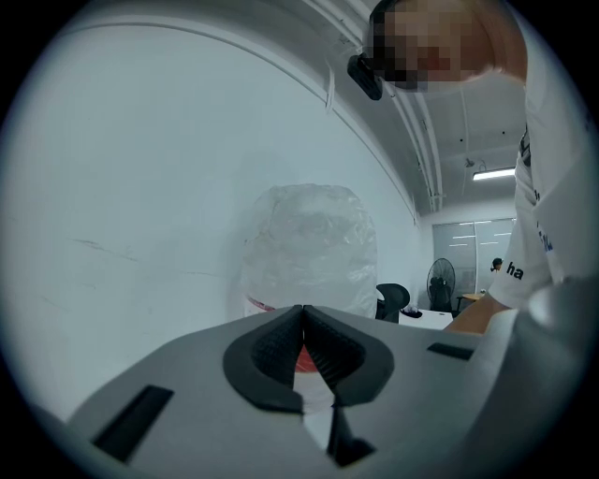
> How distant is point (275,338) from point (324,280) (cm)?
10.4 cm
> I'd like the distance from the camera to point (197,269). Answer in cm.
25.3 cm
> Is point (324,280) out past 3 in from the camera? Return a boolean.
true
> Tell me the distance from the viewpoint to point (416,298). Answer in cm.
202.9 cm
